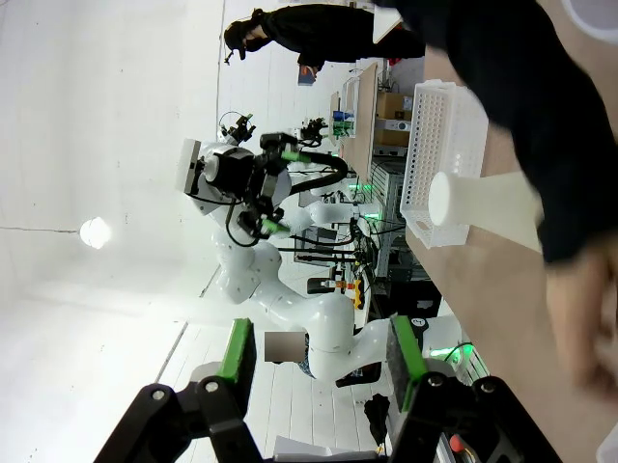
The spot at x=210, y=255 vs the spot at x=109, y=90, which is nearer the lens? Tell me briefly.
The spot at x=109, y=90 is in front.
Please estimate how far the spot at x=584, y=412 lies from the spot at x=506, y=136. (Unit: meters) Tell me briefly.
Approximately 0.39 m.
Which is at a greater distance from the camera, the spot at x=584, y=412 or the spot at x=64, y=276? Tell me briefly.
The more distant is the spot at x=64, y=276.
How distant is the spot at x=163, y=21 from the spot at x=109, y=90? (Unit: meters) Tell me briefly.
I'd say 1.10 m.
